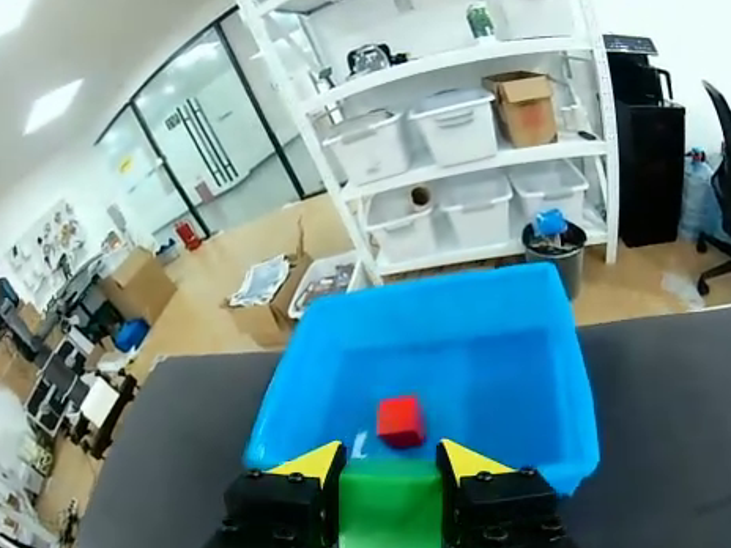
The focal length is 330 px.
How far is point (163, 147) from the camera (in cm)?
261.3
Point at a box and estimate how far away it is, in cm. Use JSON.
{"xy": [534, 367], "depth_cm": 25.9}
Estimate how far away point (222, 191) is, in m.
3.112
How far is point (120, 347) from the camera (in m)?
2.111
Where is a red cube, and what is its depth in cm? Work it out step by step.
Position in the image: (400, 418)
Opposite edges: (377, 422), (423, 422)
Size in pixels = 423 - 377 = 46 px
True size: about 3.3 cm
Distance = focal length * true size / size in pixels = 330 * 3.3 / 46 = 23.7 cm
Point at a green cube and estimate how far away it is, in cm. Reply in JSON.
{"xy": [389, 509], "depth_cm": 9.0}
